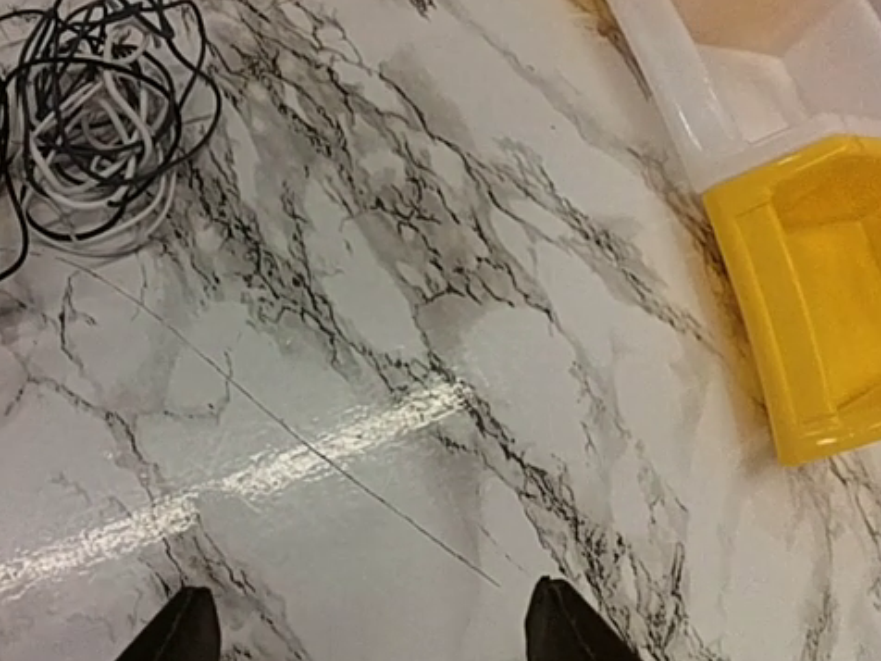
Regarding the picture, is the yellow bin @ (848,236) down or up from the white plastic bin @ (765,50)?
down
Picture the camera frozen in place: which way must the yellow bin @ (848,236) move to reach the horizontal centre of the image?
left
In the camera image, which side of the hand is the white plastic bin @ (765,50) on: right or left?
right
